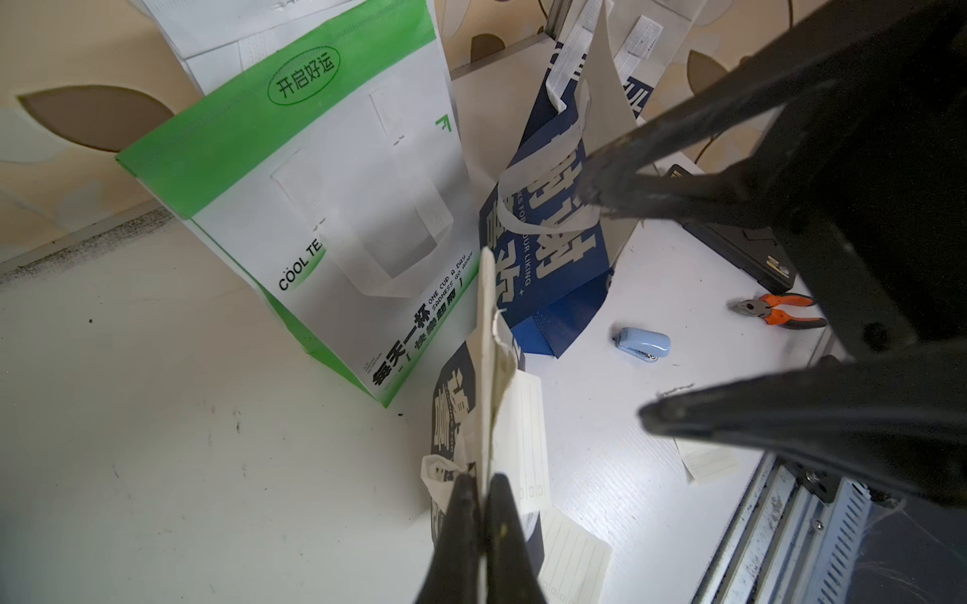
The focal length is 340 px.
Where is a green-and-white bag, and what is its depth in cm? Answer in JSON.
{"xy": [310, 168], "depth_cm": 20.1}
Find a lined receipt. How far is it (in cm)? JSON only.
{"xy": [575, 552], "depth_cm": 34.4}
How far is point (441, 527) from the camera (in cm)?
7.6
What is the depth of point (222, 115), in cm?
15.9
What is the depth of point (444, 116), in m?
0.275
